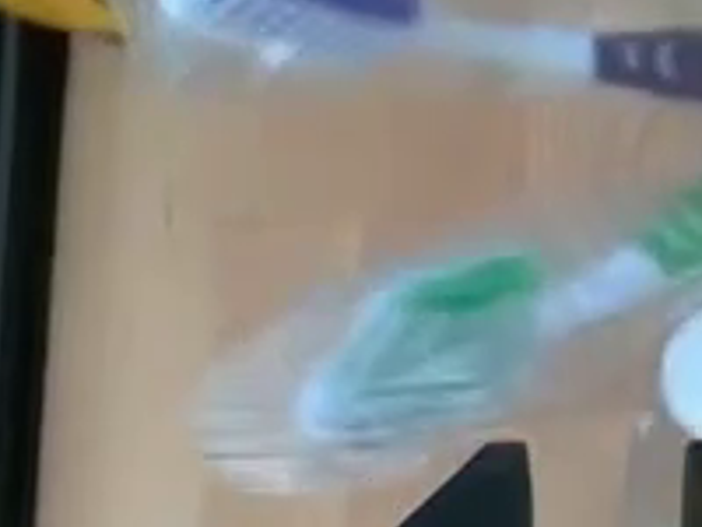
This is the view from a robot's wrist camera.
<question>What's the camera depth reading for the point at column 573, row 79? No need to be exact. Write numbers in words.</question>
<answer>twenty-eight centimetres</answer>
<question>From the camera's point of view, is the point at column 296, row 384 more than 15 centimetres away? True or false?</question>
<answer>true</answer>
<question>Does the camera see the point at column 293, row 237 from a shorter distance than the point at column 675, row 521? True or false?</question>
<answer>false</answer>
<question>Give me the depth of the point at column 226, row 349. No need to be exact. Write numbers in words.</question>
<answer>thirty-three centimetres</answer>
